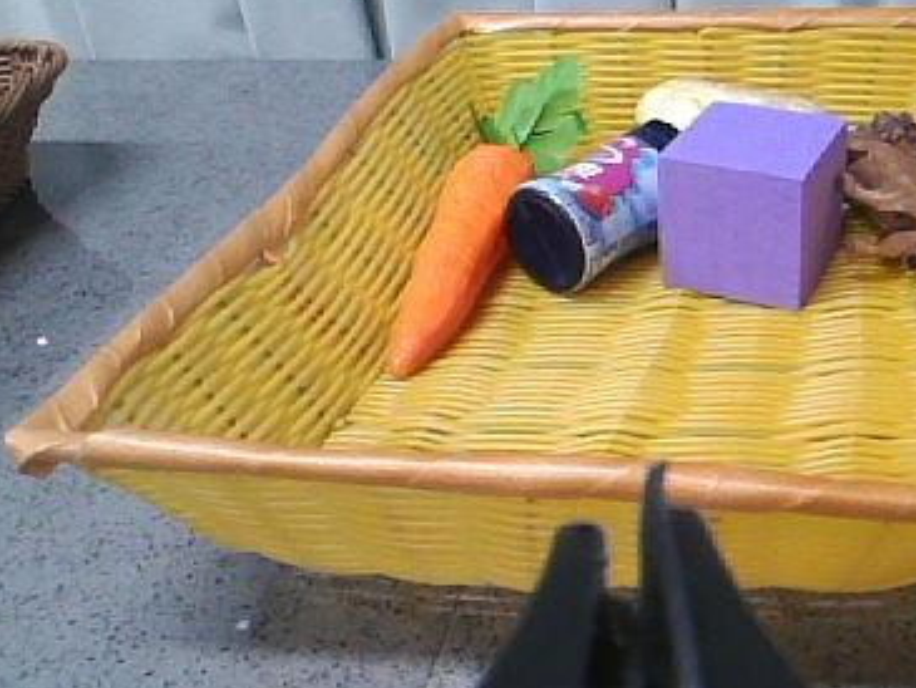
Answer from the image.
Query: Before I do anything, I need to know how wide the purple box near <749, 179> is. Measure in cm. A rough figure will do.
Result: 8 cm.
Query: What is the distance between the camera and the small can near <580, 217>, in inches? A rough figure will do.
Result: 19 in.
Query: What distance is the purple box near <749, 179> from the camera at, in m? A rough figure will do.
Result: 0.47 m.
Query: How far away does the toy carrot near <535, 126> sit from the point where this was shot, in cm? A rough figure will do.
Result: 57 cm.
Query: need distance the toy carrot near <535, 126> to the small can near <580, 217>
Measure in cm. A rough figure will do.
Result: 9 cm.
